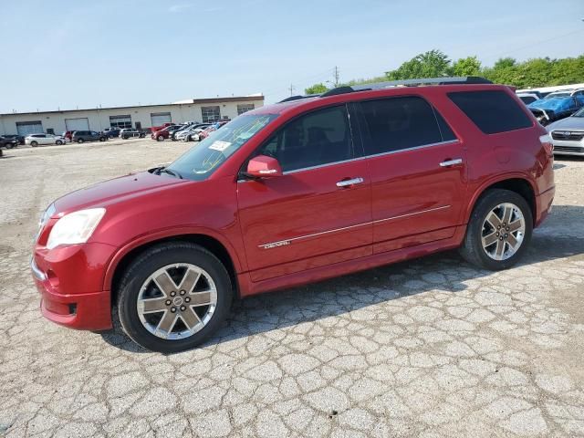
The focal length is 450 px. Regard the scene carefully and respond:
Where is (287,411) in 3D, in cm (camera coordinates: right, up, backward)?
(-2, -112, -258)

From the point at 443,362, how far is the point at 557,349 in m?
0.80

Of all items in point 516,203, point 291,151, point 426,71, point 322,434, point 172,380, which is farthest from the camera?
point 426,71

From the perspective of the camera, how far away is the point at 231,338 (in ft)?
11.5

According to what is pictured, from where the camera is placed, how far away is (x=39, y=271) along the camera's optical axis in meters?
3.31

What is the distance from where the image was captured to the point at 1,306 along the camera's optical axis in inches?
173

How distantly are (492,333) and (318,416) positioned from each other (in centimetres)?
155

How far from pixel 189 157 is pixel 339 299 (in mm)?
1937

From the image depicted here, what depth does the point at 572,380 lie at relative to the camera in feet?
8.78

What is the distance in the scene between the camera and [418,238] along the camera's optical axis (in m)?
4.05

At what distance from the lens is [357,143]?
377 cm

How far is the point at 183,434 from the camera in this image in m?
2.46

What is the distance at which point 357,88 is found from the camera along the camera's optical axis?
13.5 feet

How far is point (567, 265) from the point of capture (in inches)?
176

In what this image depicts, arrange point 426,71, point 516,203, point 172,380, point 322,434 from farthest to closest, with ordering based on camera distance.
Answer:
point 426,71
point 516,203
point 172,380
point 322,434

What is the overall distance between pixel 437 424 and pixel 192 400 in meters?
1.45

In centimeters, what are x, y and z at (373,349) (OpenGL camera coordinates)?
(58, -93, -317)

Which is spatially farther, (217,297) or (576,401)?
(217,297)

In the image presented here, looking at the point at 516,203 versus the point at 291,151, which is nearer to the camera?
the point at 291,151

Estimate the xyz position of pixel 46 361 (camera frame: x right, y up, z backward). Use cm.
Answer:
(-183, -107, -333)

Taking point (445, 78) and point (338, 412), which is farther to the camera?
point (445, 78)

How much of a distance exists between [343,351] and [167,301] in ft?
4.33

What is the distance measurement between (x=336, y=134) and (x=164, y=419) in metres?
2.48
